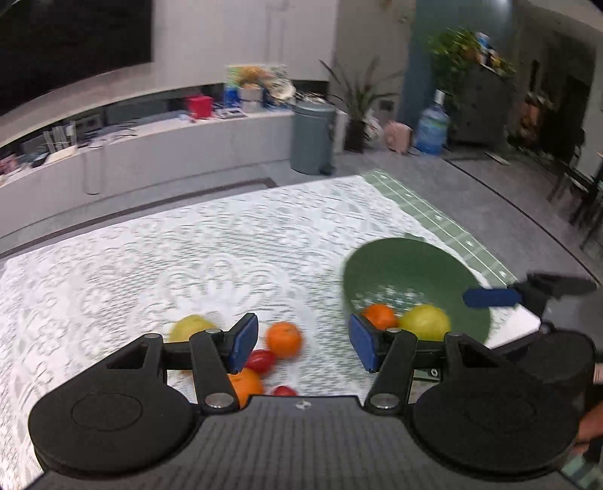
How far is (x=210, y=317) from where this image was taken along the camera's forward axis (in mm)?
350

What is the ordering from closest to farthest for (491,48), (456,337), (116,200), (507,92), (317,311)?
1. (456,337)
2. (317,311)
3. (116,200)
4. (491,48)
5. (507,92)

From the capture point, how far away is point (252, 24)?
1286 mm

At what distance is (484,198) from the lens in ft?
5.561

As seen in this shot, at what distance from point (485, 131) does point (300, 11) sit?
96.21 inches

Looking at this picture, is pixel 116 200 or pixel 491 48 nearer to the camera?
pixel 116 200

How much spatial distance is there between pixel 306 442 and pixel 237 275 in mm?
378

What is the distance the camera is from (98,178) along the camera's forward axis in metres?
1.198

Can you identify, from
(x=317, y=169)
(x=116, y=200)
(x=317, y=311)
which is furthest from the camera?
(x=317, y=169)

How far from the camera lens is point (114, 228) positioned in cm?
47.4

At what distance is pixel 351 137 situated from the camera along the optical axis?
191.8cm

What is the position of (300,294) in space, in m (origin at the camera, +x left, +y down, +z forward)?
(0.003, 0.061, 0.394)

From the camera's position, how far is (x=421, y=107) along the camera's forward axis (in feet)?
7.447

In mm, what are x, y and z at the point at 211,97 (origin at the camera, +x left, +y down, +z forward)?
(576, -980, 1523)

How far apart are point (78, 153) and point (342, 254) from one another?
1.474 m

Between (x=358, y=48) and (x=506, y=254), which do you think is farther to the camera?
(x=358, y=48)

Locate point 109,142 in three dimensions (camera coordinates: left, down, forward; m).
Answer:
(1.035, -0.584, 1.159)

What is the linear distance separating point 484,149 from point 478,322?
3408 millimetres

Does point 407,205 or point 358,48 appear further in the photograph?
point 358,48

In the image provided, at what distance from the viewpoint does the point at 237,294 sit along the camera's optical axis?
0.385m

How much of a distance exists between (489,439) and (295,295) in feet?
1.176

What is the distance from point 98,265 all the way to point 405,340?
496 millimetres

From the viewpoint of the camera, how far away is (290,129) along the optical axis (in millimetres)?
1621
